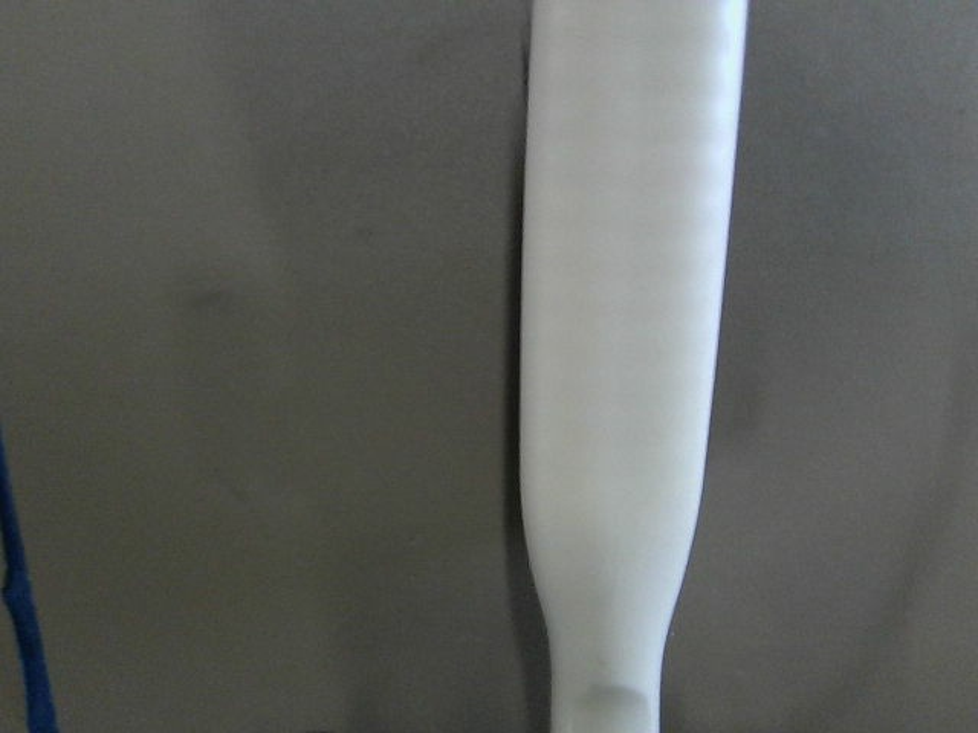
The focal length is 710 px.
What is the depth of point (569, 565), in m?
0.19
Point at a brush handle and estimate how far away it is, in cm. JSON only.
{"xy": [633, 304], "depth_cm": 18.2}
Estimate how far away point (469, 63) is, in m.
0.22
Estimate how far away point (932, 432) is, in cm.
23.3
